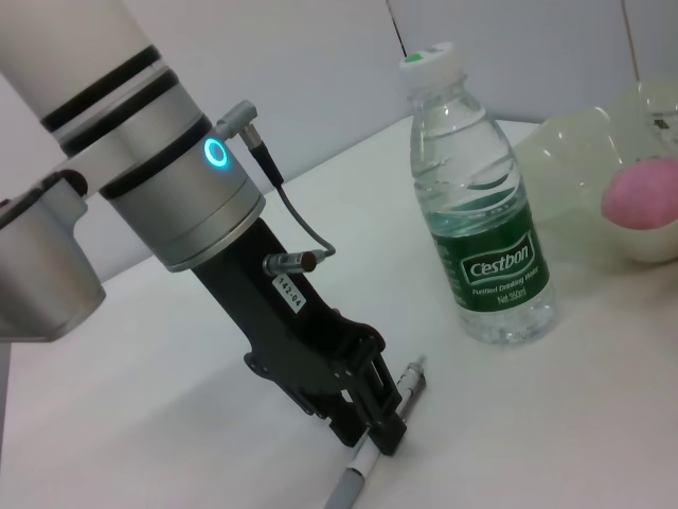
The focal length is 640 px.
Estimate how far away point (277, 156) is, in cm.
84.6
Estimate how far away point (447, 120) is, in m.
0.336
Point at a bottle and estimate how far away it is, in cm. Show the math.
Location: (469, 190)
Edges: (424, 51), (520, 342)
Span in the image = √((520 - 424)² + (342 - 51)²) = 306 px
True span ≈ 17.6 cm
Distance = focal length × true span / span in the image = 640 × 17.6 / 306 = 36.8 cm
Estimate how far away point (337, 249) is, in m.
0.612
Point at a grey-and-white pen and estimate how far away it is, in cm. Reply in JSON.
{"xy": [410, 384], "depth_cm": 38.2}
